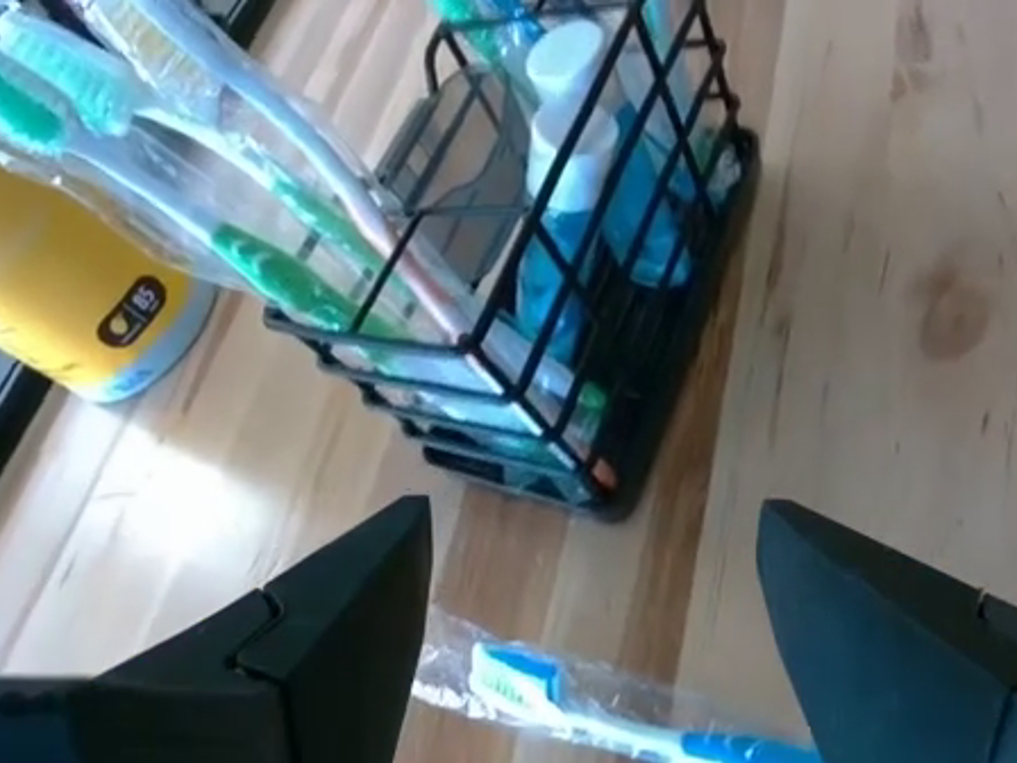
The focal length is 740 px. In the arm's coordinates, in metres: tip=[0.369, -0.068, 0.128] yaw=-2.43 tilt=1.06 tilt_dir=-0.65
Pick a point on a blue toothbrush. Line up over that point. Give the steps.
Blue toothbrush: at (629, 732)
Where the gripper would land: (715, 732)
Gap right in the image ≈ -0.023 m
Gap up in the image ≈ 0.003 m
Image right, in the arm's axes = (cos(yaw), sin(yaw)) = (cos(-2.43), sin(-2.43)) = (-0.757, -0.653)
Image up, in the arm's axes = (-sin(yaw), cos(yaw)) = (0.653, -0.757)
Move = gap right × image right + gap up × image up = -0.023 × (-0.757, -0.653) + 0.003 × (0.653, -0.757) = (0.019, 0.013) m
Target = tip + move = (0.369, -0.068) + (0.019, 0.013) = (0.388, -0.055) m
Distance to move = √(0.019² + 0.013²) = 0.023 m
Lined up before the move (within 0.02 m)? 0.023 ≥ 0.02, so no
